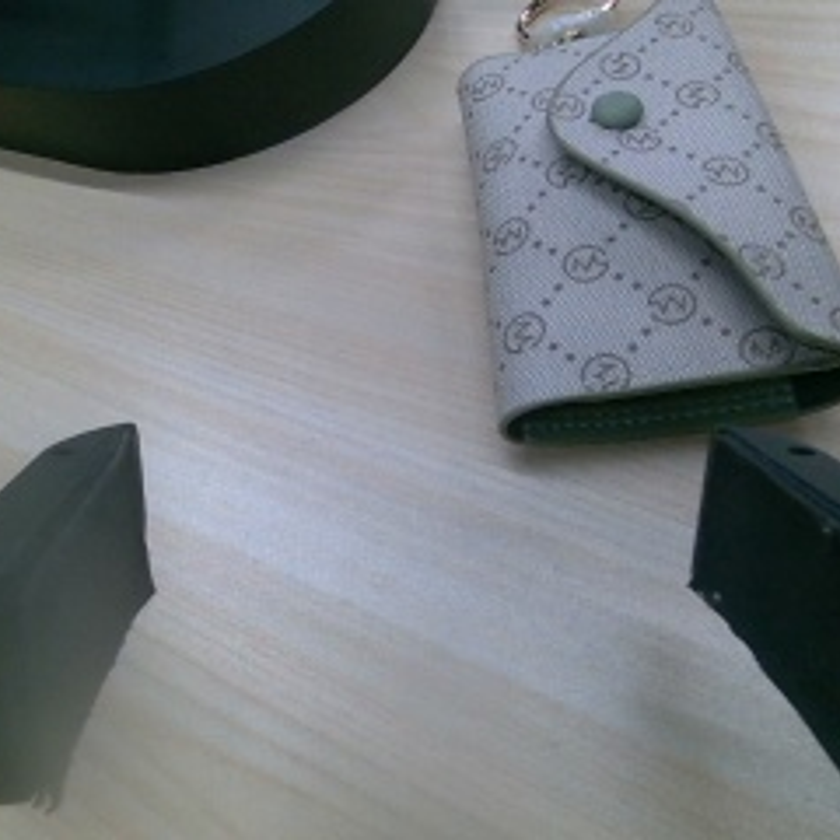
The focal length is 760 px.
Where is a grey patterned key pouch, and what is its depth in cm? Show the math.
Pixel: (677, 323)
Opposite edges: (485, 244), (803, 197)
Apparent span = √((803 - 485)² + (244 - 197)²) = 321 px
Actual span ≈ 6.0 cm
Depth = focal length · actual span / apparent span = 760 · 6.0 / 321 = 14.2 cm
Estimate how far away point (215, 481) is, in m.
0.17
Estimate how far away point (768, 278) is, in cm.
12.9
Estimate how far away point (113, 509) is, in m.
0.09
